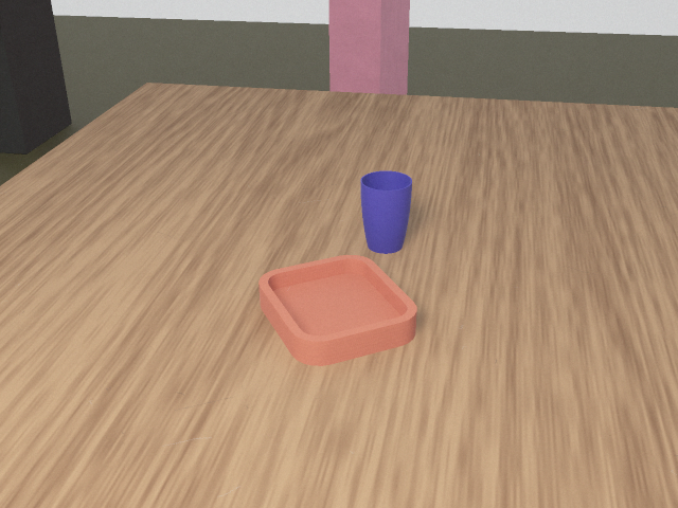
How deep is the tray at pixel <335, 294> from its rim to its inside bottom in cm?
1.5 centimeters.
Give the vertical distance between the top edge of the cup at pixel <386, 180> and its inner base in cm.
6.1 centimeters.
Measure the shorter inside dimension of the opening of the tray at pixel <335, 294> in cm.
9.1 centimeters.
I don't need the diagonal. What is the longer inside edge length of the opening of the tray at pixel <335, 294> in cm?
10.6 centimeters.
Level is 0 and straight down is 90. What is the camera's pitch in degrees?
28 deg.
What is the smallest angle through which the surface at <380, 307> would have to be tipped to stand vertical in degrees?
90 deg.
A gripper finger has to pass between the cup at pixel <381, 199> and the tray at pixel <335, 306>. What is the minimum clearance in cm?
4.7 centimeters.
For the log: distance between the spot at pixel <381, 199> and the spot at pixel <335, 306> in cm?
12.3 centimeters.
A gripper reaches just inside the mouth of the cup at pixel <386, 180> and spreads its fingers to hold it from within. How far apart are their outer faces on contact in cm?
4.6 centimeters.
